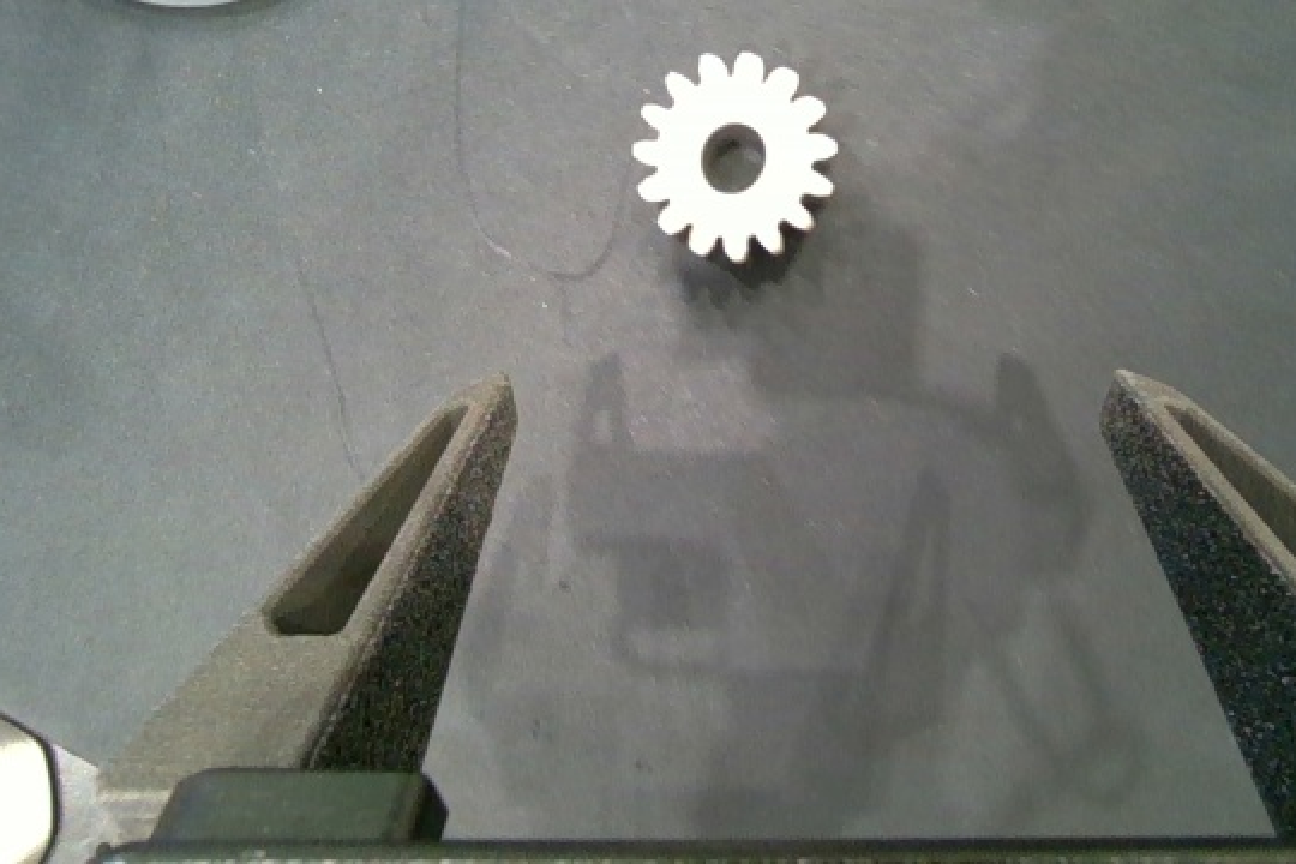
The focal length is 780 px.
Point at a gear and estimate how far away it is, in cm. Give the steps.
Location: (740, 99)
Edges: (717, 244), (757, 56)
Span in pixels = √((757 - 717)² + (244 - 56)²) = 192 px
Actual span ≈ 4.0 cm
Depth = focal length × actual span / span in pixels = 780 × 4.0 / 192 = 16.2 cm
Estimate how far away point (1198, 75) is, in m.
0.179
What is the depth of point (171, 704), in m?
0.070
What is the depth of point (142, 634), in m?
0.236
